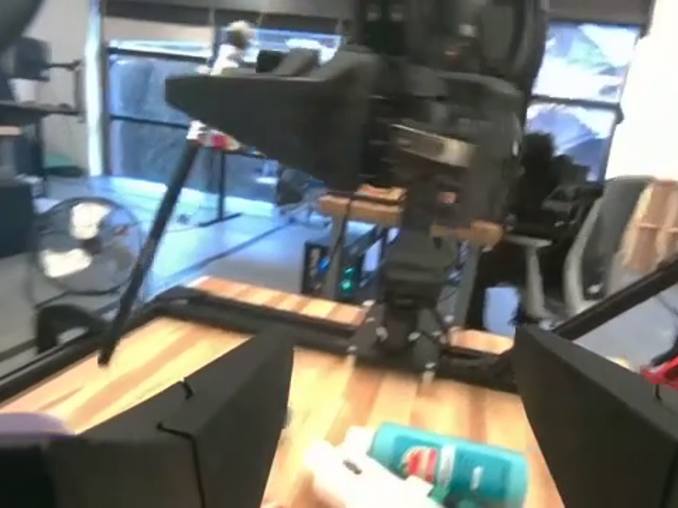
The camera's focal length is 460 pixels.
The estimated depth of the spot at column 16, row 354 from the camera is 2.1 m.
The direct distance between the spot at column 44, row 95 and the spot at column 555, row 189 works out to 4.3 m.
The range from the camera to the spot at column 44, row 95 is 4.1 m.
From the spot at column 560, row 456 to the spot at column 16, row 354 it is 2.6 m.
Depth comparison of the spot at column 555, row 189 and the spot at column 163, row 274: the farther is the spot at column 163, row 274.
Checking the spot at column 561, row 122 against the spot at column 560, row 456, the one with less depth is the spot at column 560, row 456.
